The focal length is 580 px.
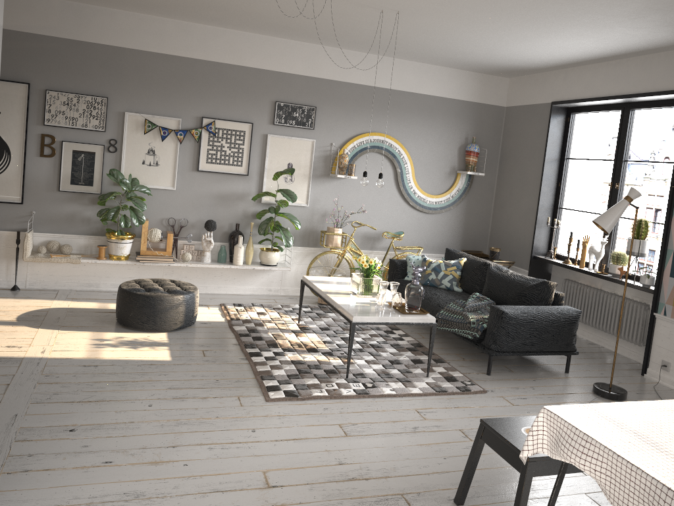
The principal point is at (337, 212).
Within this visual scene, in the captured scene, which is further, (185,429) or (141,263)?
(141,263)

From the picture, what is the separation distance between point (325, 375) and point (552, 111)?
4287 millimetres

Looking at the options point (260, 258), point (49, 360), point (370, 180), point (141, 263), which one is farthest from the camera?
point (370, 180)

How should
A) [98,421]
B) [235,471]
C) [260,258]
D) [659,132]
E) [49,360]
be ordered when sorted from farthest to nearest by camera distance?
[659,132] > [260,258] > [49,360] > [98,421] > [235,471]

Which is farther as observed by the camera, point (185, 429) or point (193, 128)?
point (193, 128)

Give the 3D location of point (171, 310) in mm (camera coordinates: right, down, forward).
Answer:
(-1459, 859, 5134)

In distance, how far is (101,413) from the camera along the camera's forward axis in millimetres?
3514

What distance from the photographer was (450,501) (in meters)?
2.97

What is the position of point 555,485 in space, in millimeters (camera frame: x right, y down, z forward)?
(866, 1082, 2312)

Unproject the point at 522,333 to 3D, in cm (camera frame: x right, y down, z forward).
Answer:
(156, 101, 489)

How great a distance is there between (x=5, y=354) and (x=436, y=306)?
3737 millimetres

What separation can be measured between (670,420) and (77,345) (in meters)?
4.10

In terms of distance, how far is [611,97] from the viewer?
5.98m

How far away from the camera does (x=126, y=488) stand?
9.15 ft

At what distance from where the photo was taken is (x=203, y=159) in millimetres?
6544

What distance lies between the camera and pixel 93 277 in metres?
6.33

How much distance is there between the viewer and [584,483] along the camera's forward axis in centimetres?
329

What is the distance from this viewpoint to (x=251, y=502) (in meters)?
2.78

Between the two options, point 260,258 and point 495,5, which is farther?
point 260,258

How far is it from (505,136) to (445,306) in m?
3.01

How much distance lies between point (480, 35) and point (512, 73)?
1.99 m

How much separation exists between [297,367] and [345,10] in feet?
10.1

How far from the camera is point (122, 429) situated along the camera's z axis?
3.35m
